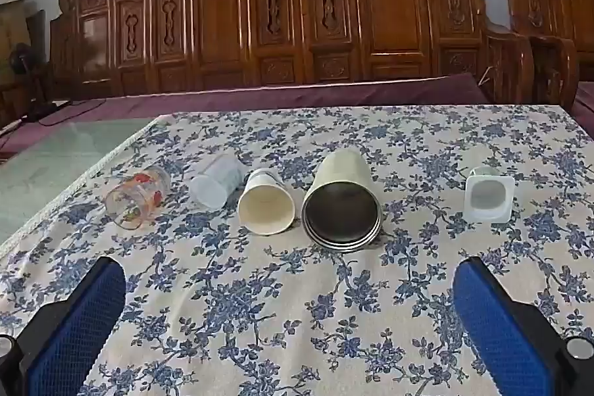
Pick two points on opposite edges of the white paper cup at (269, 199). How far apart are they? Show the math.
True size ≈ 7.0 cm
Opposite edges: (239, 215), (288, 190)
Apparent size = √((288 − 239)² + (215 − 190)²) = 55 px
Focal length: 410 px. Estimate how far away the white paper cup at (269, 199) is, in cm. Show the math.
Distance from the camera = focal length × true size ÷ apparent size = 410 × 7.0 ÷ 55 = 52.2 cm
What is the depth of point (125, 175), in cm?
72.4
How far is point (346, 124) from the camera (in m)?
0.82
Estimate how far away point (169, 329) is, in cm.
37.3
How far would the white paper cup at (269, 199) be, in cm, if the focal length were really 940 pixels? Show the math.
Distance from the camera = focal length × true size ÷ apparent size = 940 × 7.0 ÷ 55 = 119.6 cm
